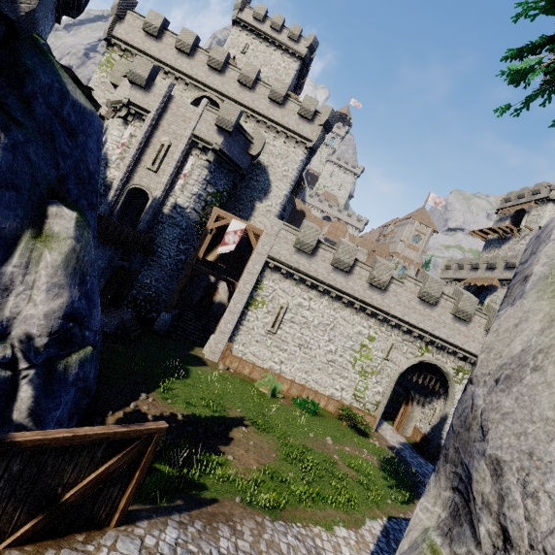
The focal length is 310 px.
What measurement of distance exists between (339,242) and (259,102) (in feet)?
50.7

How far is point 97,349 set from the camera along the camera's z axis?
418 inches

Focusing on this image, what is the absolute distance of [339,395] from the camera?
23.1 meters

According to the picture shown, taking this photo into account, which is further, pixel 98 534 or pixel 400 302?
pixel 400 302

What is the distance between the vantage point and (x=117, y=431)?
5041 millimetres

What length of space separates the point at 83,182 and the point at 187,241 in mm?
13082

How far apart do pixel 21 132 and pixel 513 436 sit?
1143 cm

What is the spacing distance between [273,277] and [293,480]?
42.4 ft

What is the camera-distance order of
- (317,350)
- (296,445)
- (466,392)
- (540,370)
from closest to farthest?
1. (540,370)
2. (466,392)
3. (296,445)
4. (317,350)

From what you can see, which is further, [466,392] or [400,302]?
[400,302]

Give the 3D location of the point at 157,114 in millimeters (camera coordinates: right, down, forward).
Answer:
(-8924, -12184, 22709)

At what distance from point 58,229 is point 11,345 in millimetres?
3338

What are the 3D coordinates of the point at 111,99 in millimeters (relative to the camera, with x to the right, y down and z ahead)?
(-13224, -14163, 24182)

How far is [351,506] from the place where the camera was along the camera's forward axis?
12.3 m

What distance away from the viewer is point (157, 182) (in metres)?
23.1

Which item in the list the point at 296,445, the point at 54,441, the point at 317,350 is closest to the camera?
the point at 54,441

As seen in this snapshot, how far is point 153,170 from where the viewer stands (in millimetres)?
22958

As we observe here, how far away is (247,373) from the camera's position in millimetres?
22002

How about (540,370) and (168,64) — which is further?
(168,64)

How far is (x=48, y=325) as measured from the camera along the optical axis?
826cm

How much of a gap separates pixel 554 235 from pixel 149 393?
13889 mm

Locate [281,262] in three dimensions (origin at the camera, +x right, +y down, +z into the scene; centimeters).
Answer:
(29, -110, 2192)

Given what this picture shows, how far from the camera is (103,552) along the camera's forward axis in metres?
4.95
